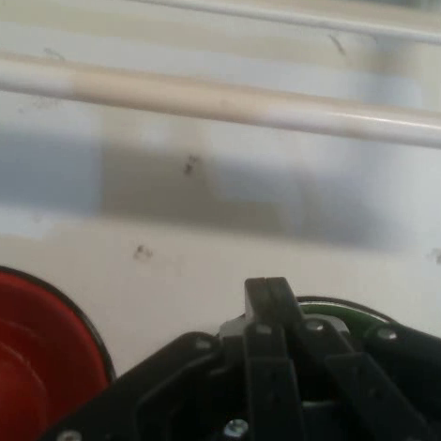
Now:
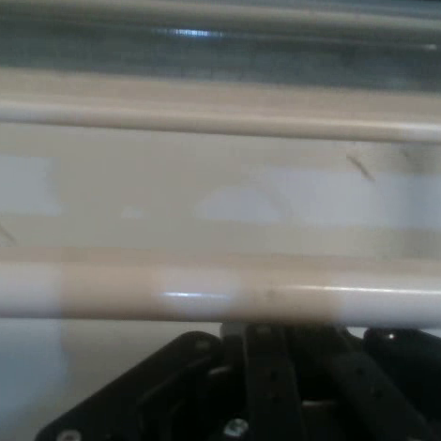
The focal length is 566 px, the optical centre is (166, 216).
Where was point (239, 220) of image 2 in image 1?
[240, 74]
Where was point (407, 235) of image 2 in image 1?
[365, 97]
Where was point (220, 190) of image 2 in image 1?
[229, 51]
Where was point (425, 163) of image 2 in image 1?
[392, 45]
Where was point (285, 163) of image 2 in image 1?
[282, 35]
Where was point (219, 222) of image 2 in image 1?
[224, 75]
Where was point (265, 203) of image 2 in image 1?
[261, 64]
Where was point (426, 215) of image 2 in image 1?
[383, 84]
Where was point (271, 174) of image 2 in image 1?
[270, 42]
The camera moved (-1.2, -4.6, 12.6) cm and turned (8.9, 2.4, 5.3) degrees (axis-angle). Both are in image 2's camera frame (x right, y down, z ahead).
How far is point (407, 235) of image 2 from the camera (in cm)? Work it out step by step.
Match in image 1: (365, 97)
Lens distortion: small
Corrected for the turn = (365, 97) rotated by (-8.9, -2.4, -5.3) degrees = (327, 171)
Disparity in x = 327 − 407 = -80 px
Pixels from centre = 327 − 166 = 161 px
Depth = (focal length × move right − pixels from centre × move ahead) / disparity = (566 × (-1.2) − 161 × 12.6) / (-80) = (-679.2 − 2028.6) / (-80) = -2707.8 / (-80) = 33.8 cm
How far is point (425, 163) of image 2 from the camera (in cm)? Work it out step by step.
Match in image 1: (392, 45)
Lens distortion: small
Corrected for the turn = (392, 45) rotated by (-8.9, -2.4, -5.3) degrees = (346, 121)
Disparity in x = 346 − 425 = -79 px
Pixels from centre = 346 − 166 = 180 px
Depth = (focal length × move right − pixels from centre × move ahead) / disparity = (566 × (-1.2) − 180 × 12.6) / (-79) = (-679.2 − 2268) / (-79) = -2947.2 / (-79) = 37.3 cm
